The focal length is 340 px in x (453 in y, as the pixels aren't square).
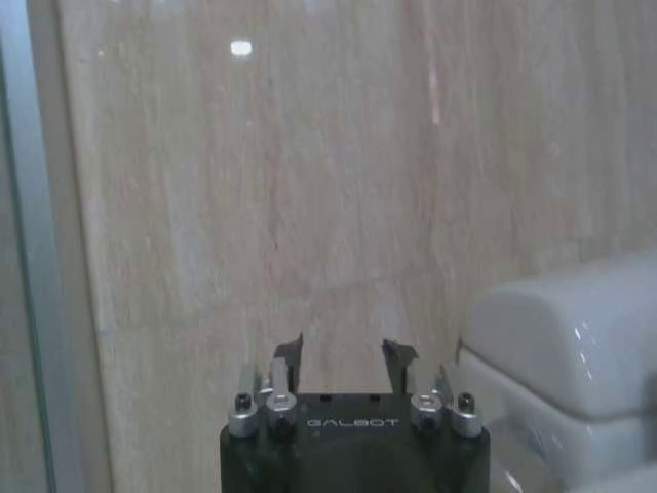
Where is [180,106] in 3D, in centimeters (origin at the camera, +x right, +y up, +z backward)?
(-14.6, 11.0, -33.0)

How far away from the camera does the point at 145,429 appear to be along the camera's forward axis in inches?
11.97

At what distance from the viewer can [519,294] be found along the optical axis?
0.294 m

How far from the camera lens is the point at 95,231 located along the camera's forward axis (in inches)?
12.16

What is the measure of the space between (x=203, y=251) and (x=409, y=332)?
8.61 inches

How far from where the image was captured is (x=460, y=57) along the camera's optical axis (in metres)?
0.394

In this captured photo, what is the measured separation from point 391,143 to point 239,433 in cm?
30.4

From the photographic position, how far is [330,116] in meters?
0.359

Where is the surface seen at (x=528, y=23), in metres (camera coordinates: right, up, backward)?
(0.251, 0.218, -0.413)

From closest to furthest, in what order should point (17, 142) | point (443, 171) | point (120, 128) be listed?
point (17, 142) → point (120, 128) → point (443, 171)

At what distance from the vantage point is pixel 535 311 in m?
0.277

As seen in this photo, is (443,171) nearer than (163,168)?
No

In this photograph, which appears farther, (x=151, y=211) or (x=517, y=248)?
(x=517, y=248)

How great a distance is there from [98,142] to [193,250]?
0.379 ft

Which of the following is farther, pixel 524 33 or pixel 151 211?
pixel 524 33

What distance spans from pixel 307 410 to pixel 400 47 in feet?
1.135

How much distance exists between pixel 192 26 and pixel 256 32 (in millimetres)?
63

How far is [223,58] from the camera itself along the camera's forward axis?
0.341 metres

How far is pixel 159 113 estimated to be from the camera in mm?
326

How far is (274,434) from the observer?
0.122m

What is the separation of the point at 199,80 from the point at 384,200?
0.692 ft

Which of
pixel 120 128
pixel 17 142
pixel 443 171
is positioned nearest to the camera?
pixel 17 142

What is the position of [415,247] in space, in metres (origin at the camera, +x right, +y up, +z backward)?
(0.095, 0.007, -0.367)
